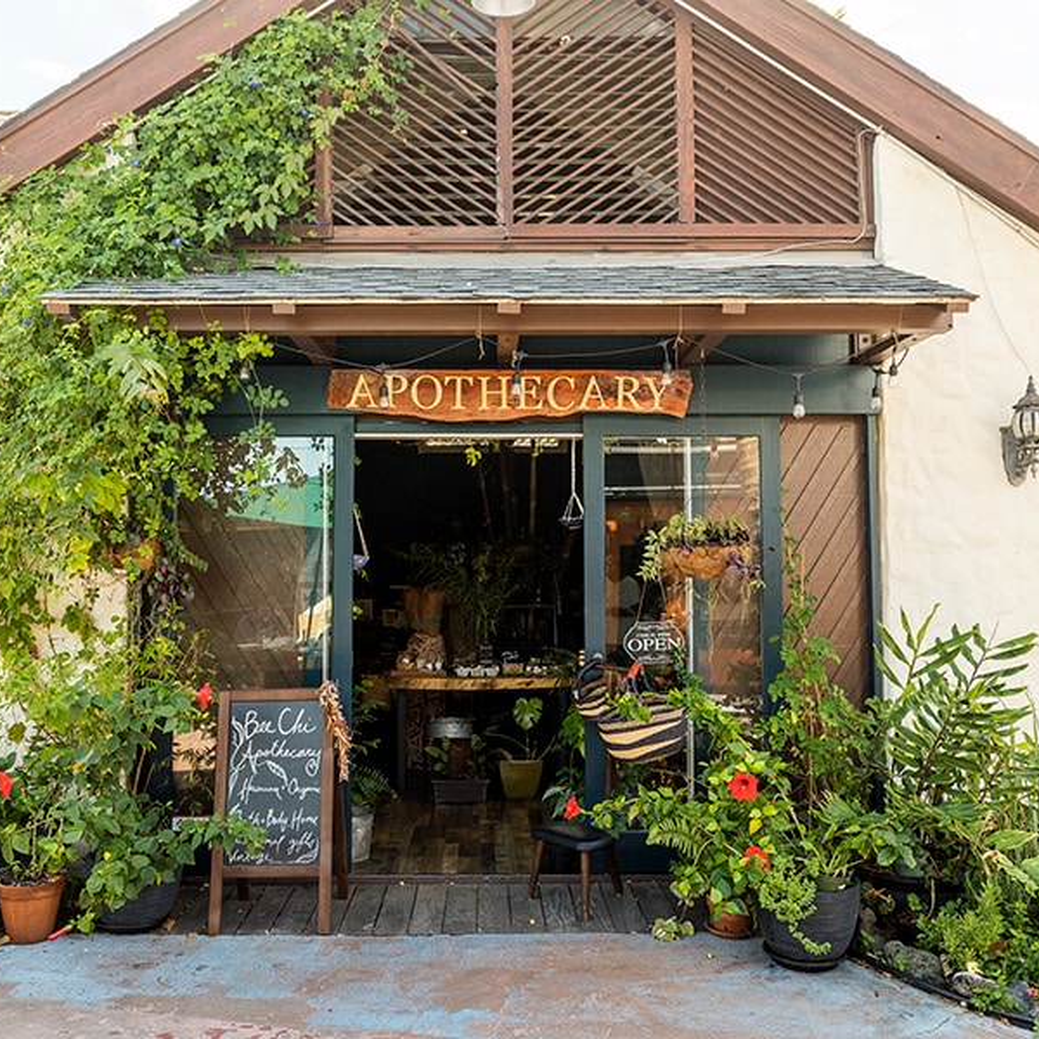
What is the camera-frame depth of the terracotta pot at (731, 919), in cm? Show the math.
Opposite edges: (707, 917), (752, 932)
Real span across the view ~ 22.6 cm
Apparent span = sqrt((752 - 707)**2 + (932 - 917)**2) = 47 px
Focal length ~ 940 px
Depth = focal length * real span / apparent span = 940 * 22.6 / 47 = 452.0 cm
